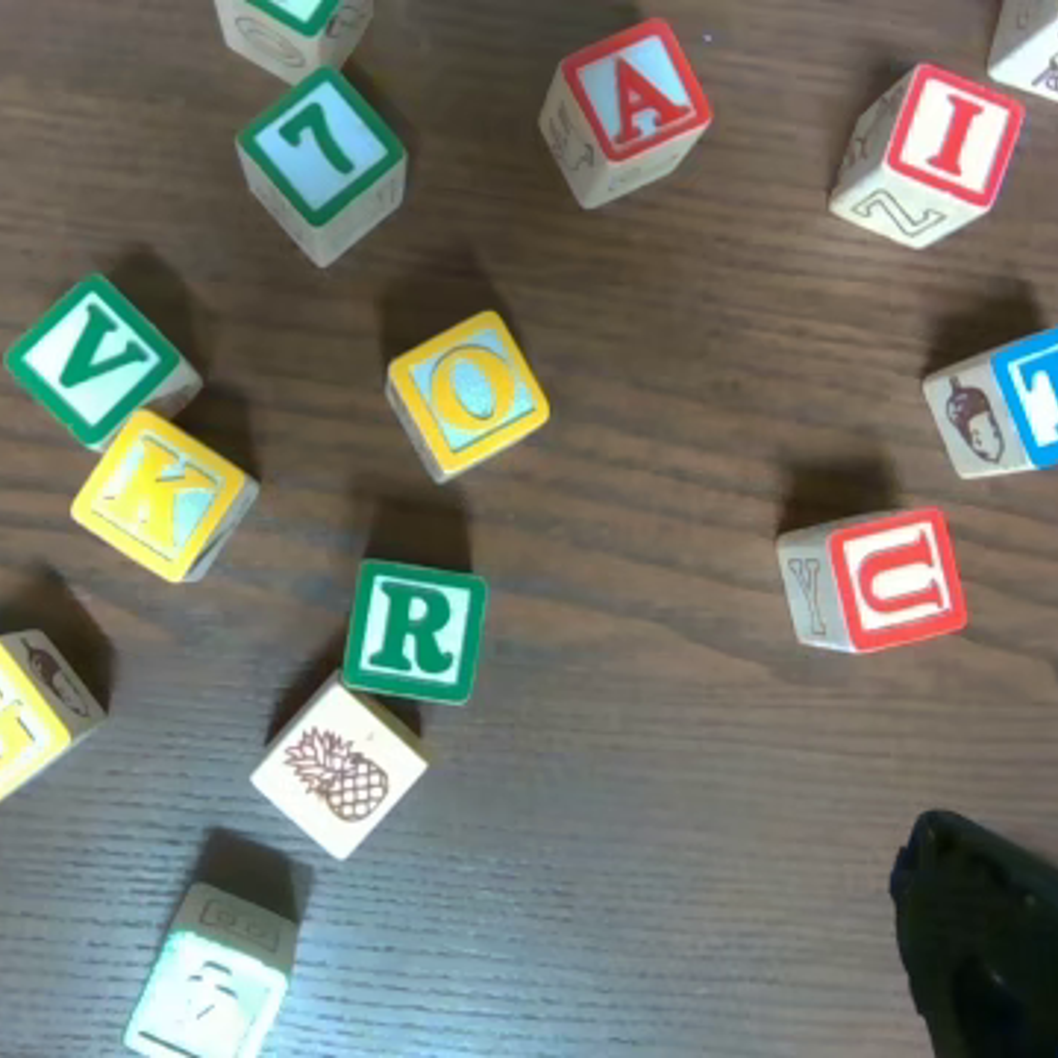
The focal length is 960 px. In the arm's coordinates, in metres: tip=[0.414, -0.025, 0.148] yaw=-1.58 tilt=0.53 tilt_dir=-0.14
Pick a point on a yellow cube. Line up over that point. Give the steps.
Yellow cube: at (163, 501)
Spot straight below the gripper: (379, 714)
Offset right in the picture ~ -0.050 m
Offset up in the picture ~ 0.048 m
Picture right, in the arm's axes = (cos(yaw), sin(yaw)) = (cos(-1.58), sin(-1.58)) = (-0.009, -1.000)
Picture up, in the arm's axes = (-sin(yaw), cos(yaw)) = (1.000, -0.009)
Move = offset right * picture right + offset up * picture up = -0.050 * (-0.009, -1.000) + 0.048 * (1.000, -0.009) = (0.048, 0.050) m
Goal = tip + move = (0.414, -0.025) + (0.048, 0.050) = (0.462, 0.025) m
Length of the move = sqrt(0.048**2 + 0.050**2) = 0.069 m
Lined up before moving (within 0.02 m)? 0.069 >= 0.02, so no
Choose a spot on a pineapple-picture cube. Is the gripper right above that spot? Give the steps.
Pineapple-picture cube: at (345, 762)
Spot straight below the gripper: (379, 714)
Offset right in the picture ~ -0.008 m
Offset up in the picture ~ -0.011 m
Picture right, in the arm's axes = (cos(yaw), sin(yaw)) = (cos(-1.58), sin(-1.58)) = (-0.009, -1.000)
Picture up, in the arm's axes = (-sin(yaw), cos(yaw)) = (1.000, -0.009)
Move = offset right * picture right + offset up * picture up = -0.008 * (-0.009, -1.000) + (-0.011) * (1.000, -0.009) = (-0.011, 0.008) m
Goal = tip + move = (0.414, -0.025) + (-0.011, 0.008) = (0.403, -0.017) m
Length of the move = sqrt((-0.011)**2 + 0.008**2) = 0.014 m
Lined up (within 0.02 m)? 0.014 < 0.02, so yes
